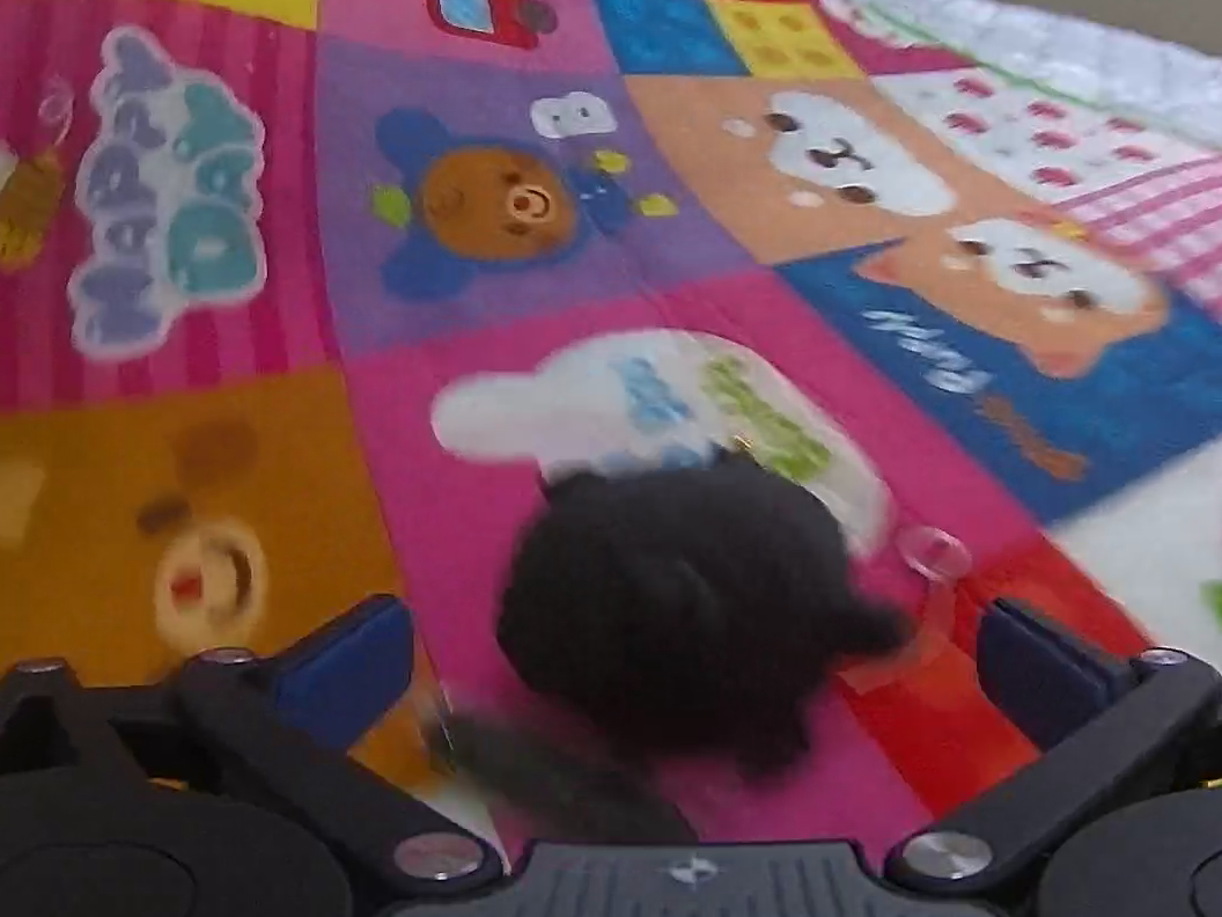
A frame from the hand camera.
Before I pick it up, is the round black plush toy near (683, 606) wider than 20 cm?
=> No
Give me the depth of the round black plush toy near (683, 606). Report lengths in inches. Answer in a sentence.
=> The round black plush toy near (683, 606) has a depth from the camera of 7.2 in.
